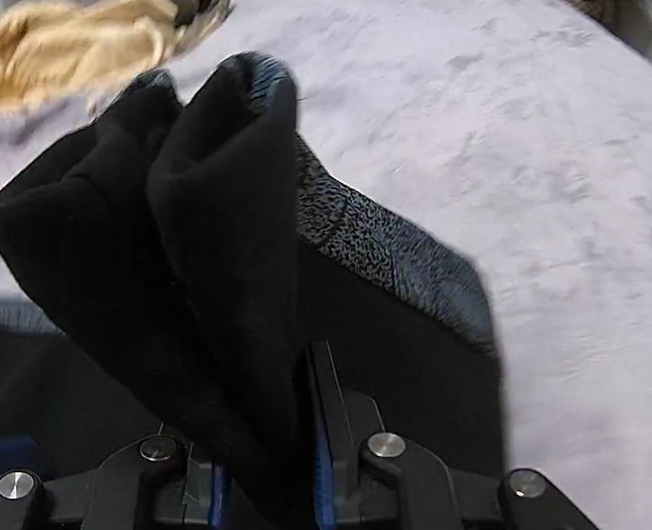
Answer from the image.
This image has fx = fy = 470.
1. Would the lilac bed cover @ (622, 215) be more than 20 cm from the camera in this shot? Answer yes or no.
Yes.
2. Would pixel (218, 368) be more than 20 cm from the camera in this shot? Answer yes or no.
No.
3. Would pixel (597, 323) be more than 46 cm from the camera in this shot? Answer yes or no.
No.
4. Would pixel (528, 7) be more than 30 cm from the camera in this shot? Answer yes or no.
Yes.
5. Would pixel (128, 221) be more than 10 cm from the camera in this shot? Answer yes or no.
No.
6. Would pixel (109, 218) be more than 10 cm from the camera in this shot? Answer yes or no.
No.
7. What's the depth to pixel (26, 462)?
21.6 cm.
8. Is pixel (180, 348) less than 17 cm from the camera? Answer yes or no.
Yes.
